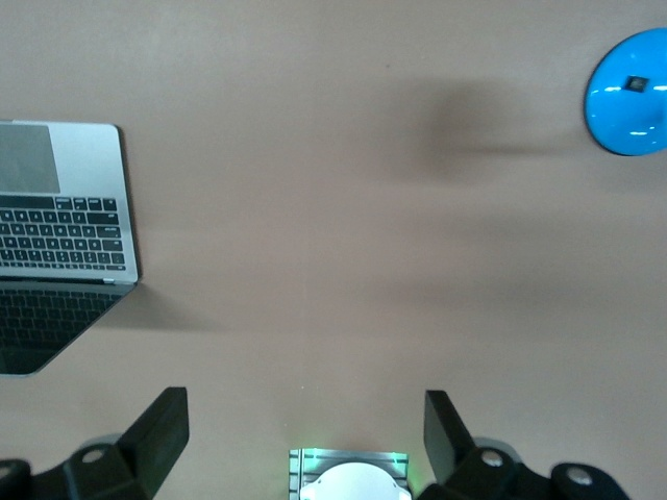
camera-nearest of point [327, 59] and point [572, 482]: point [572, 482]
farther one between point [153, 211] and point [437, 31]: point [153, 211]
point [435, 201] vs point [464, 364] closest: point [435, 201]
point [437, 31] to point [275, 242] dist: 0.32 m
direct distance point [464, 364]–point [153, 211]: 0.49 m
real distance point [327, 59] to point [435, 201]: 0.22 m
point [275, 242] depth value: 0.54 m
